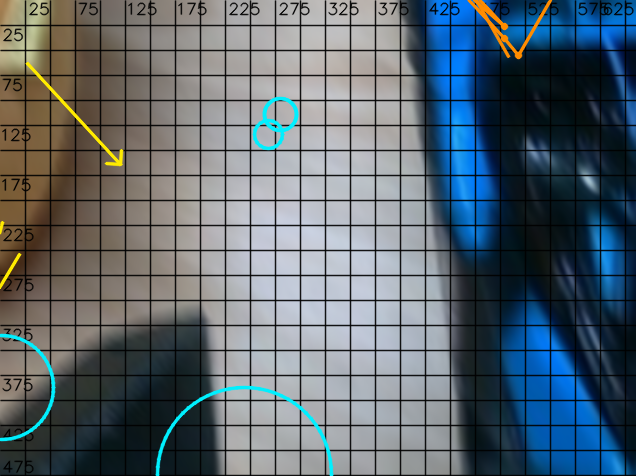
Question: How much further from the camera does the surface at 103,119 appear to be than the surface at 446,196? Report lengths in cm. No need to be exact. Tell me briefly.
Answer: The surface at 103,119 is 5 centimeters farther back.

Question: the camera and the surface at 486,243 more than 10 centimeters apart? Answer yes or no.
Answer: Yes

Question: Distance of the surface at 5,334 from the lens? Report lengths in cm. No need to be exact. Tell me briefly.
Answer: 17 centimeters or so.

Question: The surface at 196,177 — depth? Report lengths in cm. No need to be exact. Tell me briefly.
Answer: Depth: 19 centimeters.

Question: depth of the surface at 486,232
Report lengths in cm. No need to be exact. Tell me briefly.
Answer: Somewhere near 14 centimeters.

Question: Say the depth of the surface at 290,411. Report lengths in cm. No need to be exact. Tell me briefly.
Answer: 15 centimeters or so.

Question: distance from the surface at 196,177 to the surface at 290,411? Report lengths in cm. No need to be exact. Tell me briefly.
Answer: About 6 centimeters apart.

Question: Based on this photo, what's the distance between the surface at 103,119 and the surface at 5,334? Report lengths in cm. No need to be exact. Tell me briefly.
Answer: Just about 5 centimeters.

